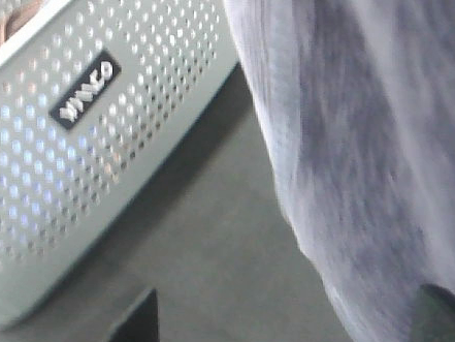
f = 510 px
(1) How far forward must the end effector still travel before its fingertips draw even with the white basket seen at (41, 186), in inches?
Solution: Something like 8.7 inches.
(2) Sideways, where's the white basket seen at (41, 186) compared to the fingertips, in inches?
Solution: Looks like 6.1 inches left.
